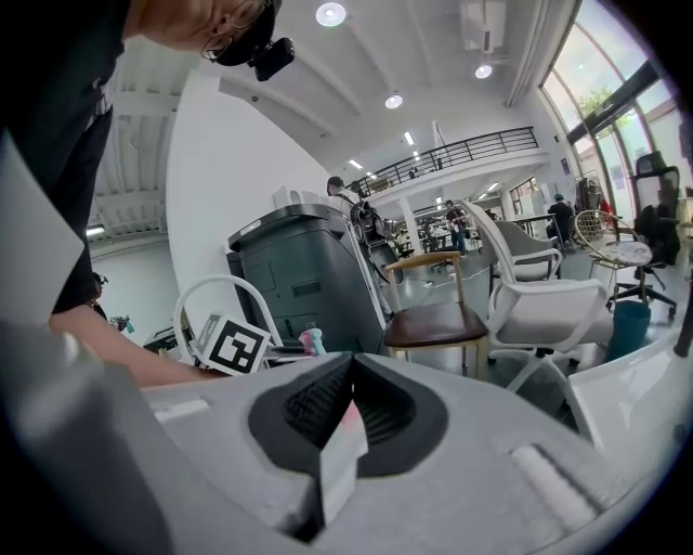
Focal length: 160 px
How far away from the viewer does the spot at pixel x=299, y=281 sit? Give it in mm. around 643 millimetres
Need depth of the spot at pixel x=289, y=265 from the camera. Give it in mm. around 644 millimetres
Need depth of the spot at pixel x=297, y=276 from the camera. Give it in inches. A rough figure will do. around 25 inches
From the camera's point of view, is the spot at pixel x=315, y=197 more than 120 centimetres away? yes
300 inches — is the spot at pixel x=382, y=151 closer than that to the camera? yes
